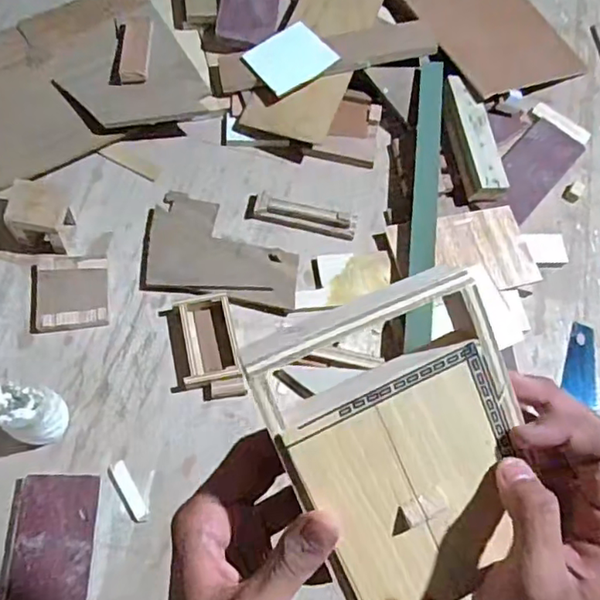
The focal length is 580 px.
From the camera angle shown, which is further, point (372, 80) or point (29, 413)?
point (372, 80)

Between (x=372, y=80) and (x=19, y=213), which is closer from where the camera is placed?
(x=19, y=213)

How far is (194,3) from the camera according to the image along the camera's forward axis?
97.0cm

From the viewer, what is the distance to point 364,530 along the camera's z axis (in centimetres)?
27.5

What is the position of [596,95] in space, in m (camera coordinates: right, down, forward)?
(0.537, -0.370, 1.043)

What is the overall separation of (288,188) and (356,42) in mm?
262

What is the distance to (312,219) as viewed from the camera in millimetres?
862

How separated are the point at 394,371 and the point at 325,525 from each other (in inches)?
3.06

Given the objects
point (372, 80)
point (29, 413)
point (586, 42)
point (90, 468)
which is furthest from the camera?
point (586, 42)

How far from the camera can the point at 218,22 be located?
3.039 ft

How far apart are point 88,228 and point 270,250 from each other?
0.866ft

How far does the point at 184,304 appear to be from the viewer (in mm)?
783

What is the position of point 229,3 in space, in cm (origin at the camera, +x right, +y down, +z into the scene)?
(-11.7, -49.0, 95.0)

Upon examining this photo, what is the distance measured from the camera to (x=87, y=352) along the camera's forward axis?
30.11 inches

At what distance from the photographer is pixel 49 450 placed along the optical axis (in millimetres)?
710

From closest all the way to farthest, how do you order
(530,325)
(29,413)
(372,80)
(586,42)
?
(29,413) < (530,325) < (372,80) < (586,42)

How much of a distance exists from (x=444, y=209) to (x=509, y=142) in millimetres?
186

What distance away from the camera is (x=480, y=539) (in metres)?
0.288

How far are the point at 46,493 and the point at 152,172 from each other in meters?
0.475

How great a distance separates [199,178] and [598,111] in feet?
2.343

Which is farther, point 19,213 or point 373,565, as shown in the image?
point 19,213

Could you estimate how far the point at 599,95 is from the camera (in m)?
1.041

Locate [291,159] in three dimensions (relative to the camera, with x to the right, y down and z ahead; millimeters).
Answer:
(-13, -224, 919)
